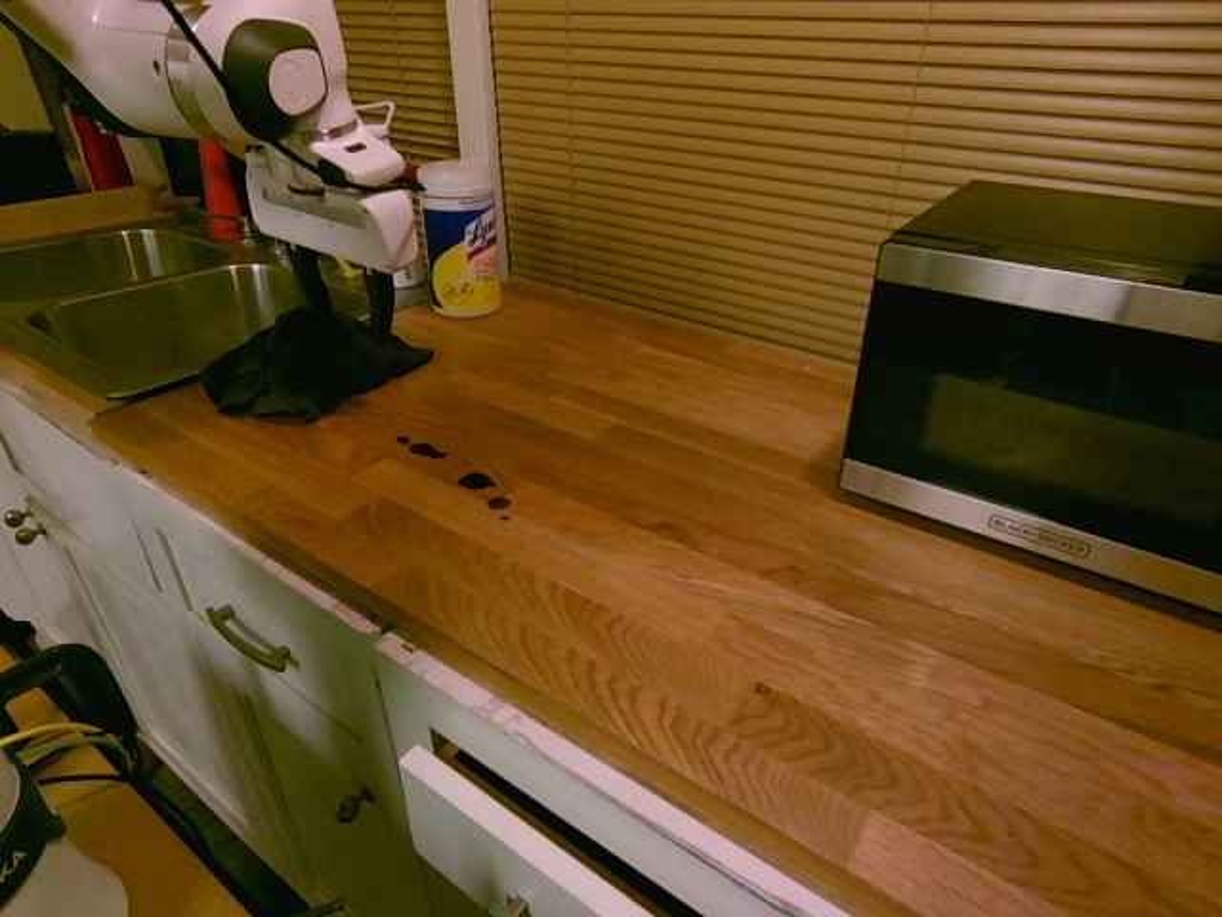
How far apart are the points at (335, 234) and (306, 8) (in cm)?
18.9
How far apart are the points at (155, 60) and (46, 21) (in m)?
0.064
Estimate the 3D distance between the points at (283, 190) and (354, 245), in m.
0.096
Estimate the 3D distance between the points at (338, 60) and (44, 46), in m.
0.208
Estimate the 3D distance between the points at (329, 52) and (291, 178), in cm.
11.3
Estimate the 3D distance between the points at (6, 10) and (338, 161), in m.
0.229
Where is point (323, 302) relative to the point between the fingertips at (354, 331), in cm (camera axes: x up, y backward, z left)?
3.1, -0.1, 3.4
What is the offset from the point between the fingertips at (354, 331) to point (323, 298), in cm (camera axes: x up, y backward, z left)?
3.5, 0.1, 3.3
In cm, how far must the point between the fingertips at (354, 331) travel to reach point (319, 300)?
4.8
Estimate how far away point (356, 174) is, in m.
0.652
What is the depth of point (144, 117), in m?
0.582
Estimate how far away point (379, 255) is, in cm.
70.7
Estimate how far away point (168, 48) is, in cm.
54.4
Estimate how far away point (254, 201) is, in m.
0.763
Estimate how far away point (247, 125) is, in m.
0.569
